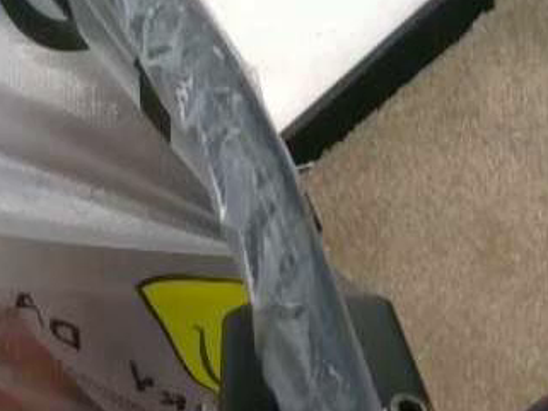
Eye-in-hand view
Operator: How far does the spot at pixel x=499, y=270 lie from the point of view of this shot in meters? No need to be exact.
Robot: 0.47 metres
Operator: How far is the spot at pixel x=386, y=94 from me, looking through this camera in meters? No need to be exact.
Robot: 0.57 metres
Operator: The spot at pixel x=303, y=91 to the spot at pixel x=483, y=127, how far in meters? No need to be exact.
Robot: 0.17 metres
Operator: I'm wondering how far the spot at pixel x=473, y=98 is from the spot at pixel x=499, y=270. In meters, please. No need to be exact.
Robot: 0.14 metres
Operator: Depth of the spot at pixel x=473, y=98 from the viewer in meters? No need to be exact.
Robot: 0.55 metres
Operator: Straight-line distance, the spot at pixel x=417, y=106 to the spot at pixel x=386, y=94 in meters? No need to be exact.
Robot: 0.03 metres
Operator: Range to the spot at pixel x=303, y=91 in meters? No need to be exact.
Robot: 0.53 metres
Operator: Along the viewing direction, how far away is the spot at pixel x=483, y=127 in meters? No need to be exact.
Robot: 0.53 metres
